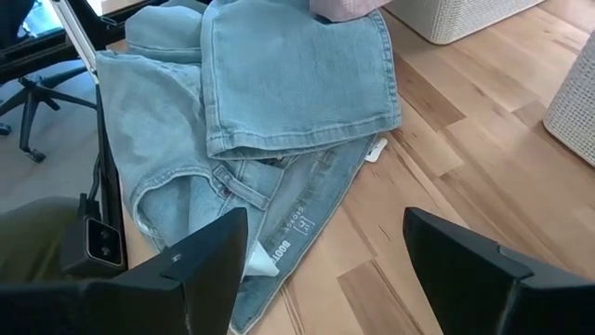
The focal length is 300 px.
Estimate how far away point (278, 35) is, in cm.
31.9
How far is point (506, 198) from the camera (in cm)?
29.2
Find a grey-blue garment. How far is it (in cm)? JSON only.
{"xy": [248, 87], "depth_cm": 29.5}
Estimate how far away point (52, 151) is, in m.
1.728
